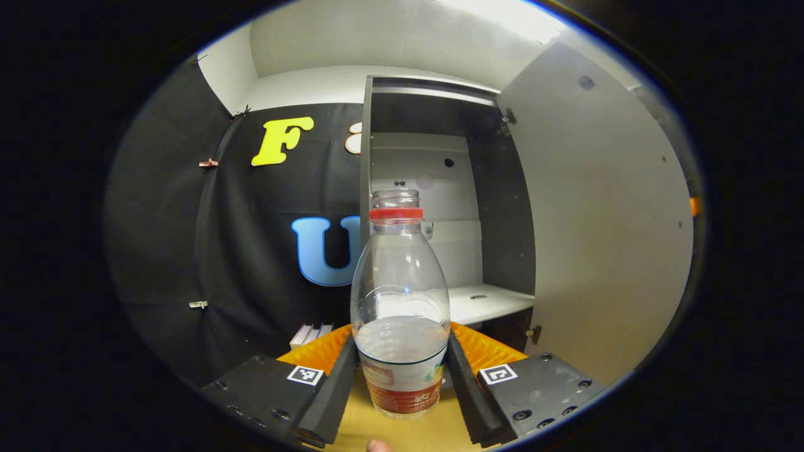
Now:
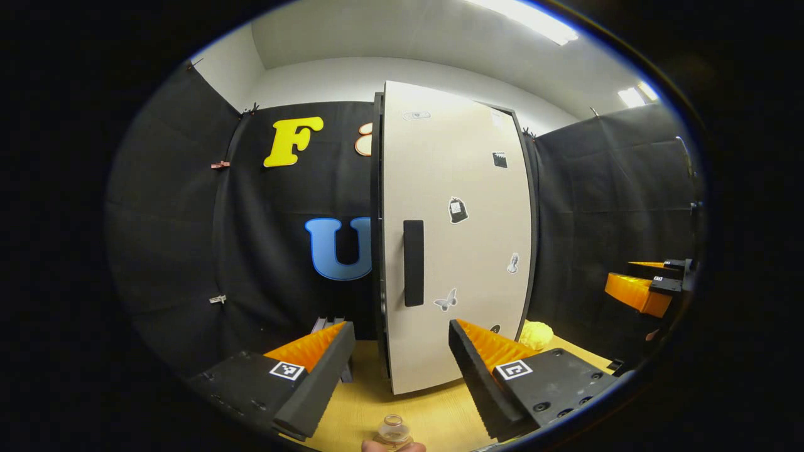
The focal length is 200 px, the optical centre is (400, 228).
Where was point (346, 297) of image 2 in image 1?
[332, 305]
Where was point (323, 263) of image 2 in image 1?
[310, 266]
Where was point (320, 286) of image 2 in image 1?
[305, 291]
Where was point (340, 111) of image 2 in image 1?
[330, 112]
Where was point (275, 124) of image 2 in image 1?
[265, 124]
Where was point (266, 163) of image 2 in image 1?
[254, 162]
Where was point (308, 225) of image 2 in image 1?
[294, 224]
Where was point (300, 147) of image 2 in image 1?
[289, 145]
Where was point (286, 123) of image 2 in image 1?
[277, 123]
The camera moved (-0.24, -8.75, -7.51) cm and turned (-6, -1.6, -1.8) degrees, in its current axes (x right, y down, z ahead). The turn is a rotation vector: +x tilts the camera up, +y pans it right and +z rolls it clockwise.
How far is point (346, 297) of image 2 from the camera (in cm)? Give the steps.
Match in image 1: (332, 305)
Lens distortion: too large to triangulate
Depth ≈ 79.6 cm
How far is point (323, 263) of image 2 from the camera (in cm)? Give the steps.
Match in image 1: (310, 266)
Lens distortion: too large to triangulate
Depth ≈ 78.4 cm
